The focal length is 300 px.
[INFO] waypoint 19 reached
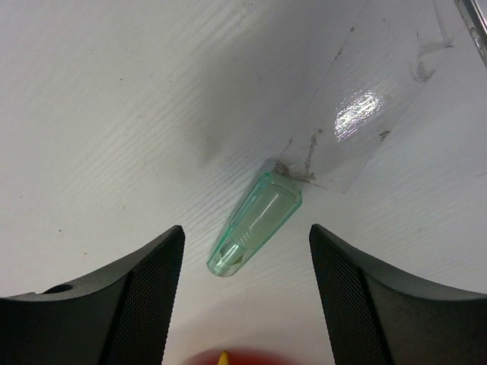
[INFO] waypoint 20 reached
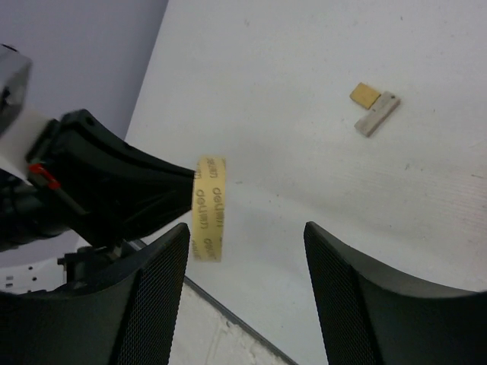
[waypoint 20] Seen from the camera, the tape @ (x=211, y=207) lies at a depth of 170 mm.
